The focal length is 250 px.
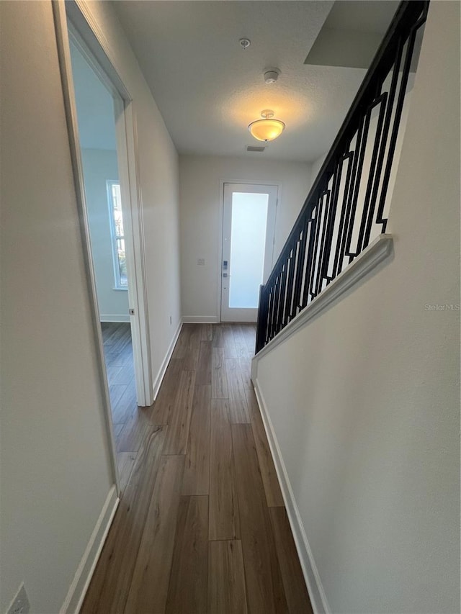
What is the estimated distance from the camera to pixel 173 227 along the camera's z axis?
338cm

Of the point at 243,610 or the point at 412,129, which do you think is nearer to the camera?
the point at 412,129

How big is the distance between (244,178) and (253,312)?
2170mm

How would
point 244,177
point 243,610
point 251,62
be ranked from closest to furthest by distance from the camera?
point 243,610, point 251,62, point 244,177

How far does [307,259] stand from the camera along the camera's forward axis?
1.40 m

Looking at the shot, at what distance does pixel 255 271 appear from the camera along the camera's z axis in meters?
4.24

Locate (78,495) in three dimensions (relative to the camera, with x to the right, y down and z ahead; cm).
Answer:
(-63, 78, 101)

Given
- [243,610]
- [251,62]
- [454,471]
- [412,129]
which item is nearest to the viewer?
[454,471]

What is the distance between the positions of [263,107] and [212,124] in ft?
2.05

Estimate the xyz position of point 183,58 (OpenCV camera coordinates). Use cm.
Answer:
(-32, -170, 168)

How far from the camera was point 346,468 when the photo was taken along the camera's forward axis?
0.85 meters

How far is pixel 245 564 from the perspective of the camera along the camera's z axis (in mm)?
1159

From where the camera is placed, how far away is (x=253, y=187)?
3826mm

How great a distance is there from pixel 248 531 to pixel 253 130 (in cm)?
299

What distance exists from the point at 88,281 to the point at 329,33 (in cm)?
216

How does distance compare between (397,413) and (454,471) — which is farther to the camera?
(397,413)

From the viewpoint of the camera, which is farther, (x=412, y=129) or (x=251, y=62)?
(x=251, y=62)

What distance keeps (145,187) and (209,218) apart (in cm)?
202

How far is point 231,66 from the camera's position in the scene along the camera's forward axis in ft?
5.71

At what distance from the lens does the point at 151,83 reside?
6.43 feet

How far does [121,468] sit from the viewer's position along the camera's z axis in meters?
1.62

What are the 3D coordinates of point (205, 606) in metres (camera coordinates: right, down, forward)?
(-0.10, 1.25, 1.03)

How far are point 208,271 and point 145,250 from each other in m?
2.17
